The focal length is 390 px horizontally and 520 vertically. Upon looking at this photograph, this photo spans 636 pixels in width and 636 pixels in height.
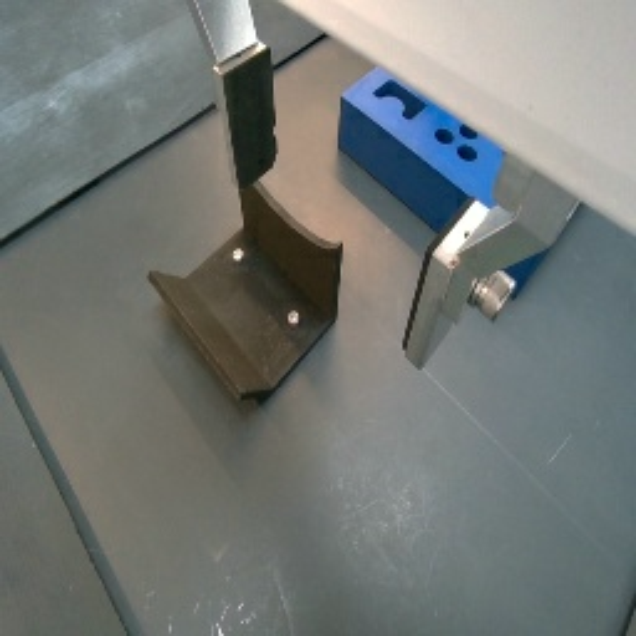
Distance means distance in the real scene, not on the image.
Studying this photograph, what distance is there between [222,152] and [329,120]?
0.13m

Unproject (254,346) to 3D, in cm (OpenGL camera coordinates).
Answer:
(-4.7, -1.8, -32.6)

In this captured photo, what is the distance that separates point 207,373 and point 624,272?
1.309ft

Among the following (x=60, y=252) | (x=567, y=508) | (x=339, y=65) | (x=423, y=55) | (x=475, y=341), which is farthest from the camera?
(x=339, y=65)

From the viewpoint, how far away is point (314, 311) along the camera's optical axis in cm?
33.9

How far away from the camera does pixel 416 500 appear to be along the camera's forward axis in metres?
0.28

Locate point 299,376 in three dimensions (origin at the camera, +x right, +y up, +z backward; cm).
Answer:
(-0.9, -3.6, -32.2)

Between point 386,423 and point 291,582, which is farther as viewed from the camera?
point 386,423

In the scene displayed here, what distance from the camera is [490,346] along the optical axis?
13.21 inches

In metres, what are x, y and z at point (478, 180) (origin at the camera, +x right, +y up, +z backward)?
(0.153, 0.094, -0.352)

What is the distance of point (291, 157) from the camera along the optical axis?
440mm

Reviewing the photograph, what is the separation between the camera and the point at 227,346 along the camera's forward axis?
0.31m

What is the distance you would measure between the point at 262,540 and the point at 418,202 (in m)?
0.28

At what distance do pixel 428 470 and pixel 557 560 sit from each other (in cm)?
9.4

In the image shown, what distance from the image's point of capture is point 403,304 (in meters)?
0.35

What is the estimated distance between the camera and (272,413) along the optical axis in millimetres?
307

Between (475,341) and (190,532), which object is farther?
(475,341)

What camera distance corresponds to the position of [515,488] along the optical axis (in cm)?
28.4

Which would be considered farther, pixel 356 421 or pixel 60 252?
pixel 60 252

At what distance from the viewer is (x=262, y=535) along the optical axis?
0.27m

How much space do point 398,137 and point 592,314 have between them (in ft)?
0.71

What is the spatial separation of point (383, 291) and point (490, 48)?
298 millimetres

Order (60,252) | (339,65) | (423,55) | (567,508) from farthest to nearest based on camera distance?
1. (339,65)
2. (60,252)
3. (567,508)
4. (423,55)
